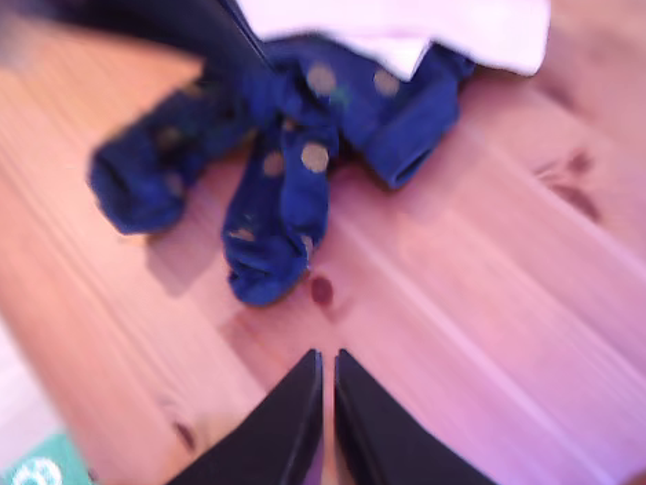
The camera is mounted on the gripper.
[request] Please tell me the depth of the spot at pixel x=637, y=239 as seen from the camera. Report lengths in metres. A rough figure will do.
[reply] 0.32 metres
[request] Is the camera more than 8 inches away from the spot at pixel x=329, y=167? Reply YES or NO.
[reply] YES
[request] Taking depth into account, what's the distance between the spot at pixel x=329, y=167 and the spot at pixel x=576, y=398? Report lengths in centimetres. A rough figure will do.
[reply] 17 centimetres
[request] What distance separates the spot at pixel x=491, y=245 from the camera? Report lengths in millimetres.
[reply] 328 millimetres
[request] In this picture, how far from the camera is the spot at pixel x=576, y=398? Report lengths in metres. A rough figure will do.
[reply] 0.29 metres
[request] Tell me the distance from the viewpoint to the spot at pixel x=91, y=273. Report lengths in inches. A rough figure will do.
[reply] 14 inches
